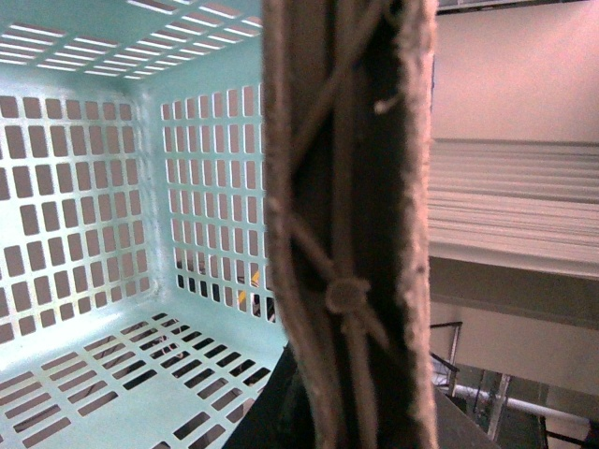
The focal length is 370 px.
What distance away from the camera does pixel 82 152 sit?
275mm

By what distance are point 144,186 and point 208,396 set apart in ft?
0.591

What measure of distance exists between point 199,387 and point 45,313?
0.435 ft

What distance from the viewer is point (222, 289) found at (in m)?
0.315

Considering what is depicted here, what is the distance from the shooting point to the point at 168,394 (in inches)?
9.96

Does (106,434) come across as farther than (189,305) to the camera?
No

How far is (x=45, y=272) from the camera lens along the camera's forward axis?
0.276 metres

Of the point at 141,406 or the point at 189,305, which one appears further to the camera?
the point at 189,305

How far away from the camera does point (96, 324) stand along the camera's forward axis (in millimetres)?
311

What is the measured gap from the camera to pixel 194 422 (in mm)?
243

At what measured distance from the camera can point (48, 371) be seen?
0.270m

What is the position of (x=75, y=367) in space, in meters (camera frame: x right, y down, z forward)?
(-0.167, 0.103, 0.276)

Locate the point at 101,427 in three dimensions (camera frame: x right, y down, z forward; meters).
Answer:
(-0.124, 0.124, 0.231)

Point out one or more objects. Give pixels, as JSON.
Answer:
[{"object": "brown swing handle", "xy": [346, 187]}]

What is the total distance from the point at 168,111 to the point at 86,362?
20.5 centimetres

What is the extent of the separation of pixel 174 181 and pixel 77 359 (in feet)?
0.518

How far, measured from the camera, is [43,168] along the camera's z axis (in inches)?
10.21
